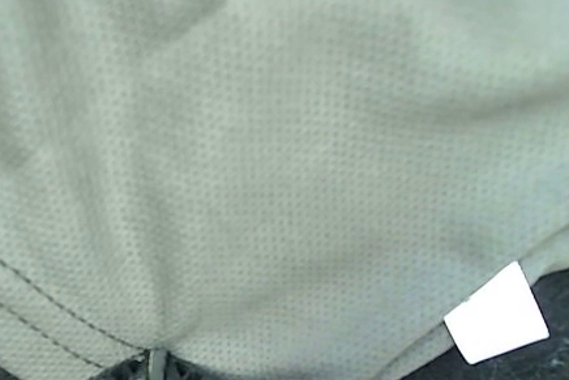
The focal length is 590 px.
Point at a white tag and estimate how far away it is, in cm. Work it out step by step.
Pixel: (499, 315)
Endpoints: (451, 336), (535, 298)
Apparent size = √((535 - 451)² + (336 - 298)²) = 92 px
Actual size ≈ 1.8 cm
Depth = focal length × actual size / apparent size = 590 × 1.8 / 92 = 11.5 cm
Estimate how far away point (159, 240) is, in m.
0.12
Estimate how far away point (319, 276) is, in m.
0.12
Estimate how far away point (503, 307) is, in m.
0.12
